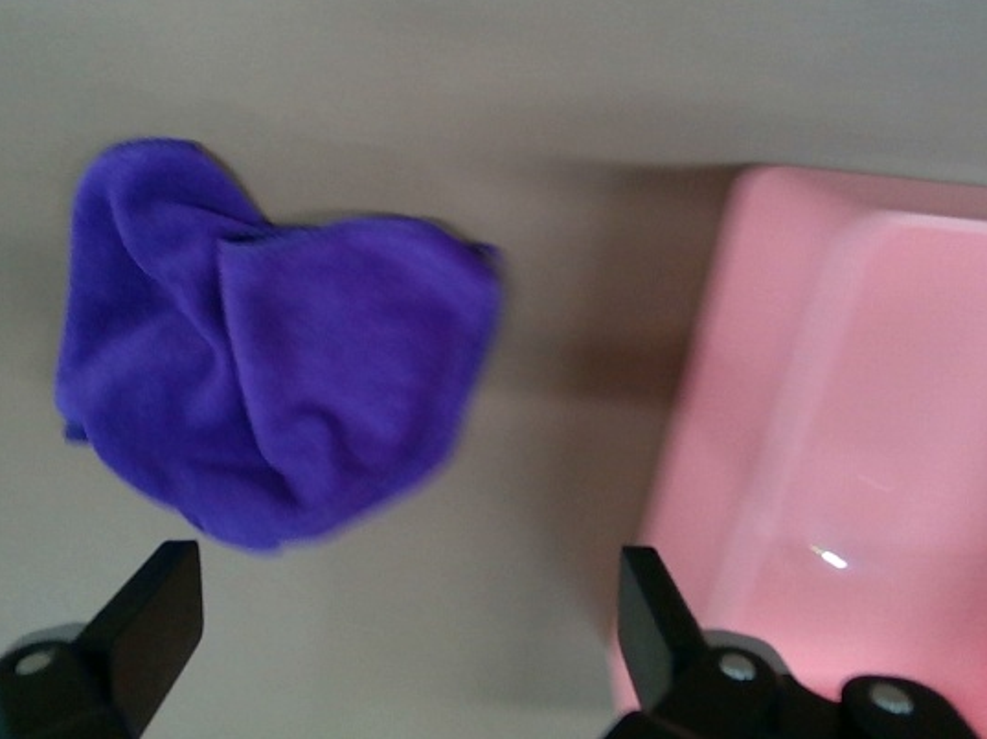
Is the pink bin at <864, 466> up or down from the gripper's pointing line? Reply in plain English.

The gripper should go down.

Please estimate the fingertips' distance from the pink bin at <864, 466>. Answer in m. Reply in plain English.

About 0.292m from the pink bin at <864, 466>.

